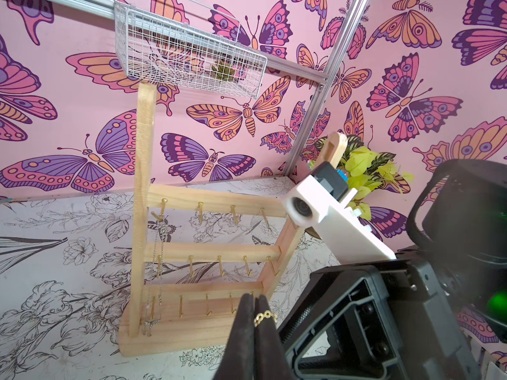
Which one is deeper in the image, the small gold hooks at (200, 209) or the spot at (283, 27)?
the spot at (283, 27)
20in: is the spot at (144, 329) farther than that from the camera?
no
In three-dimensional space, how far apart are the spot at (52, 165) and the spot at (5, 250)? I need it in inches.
approximately 7.7in
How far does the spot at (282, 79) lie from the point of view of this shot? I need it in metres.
approximately 0.710m
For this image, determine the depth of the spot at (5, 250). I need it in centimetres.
approximately 39.5cm
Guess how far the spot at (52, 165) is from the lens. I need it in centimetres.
approximately 50.5cm
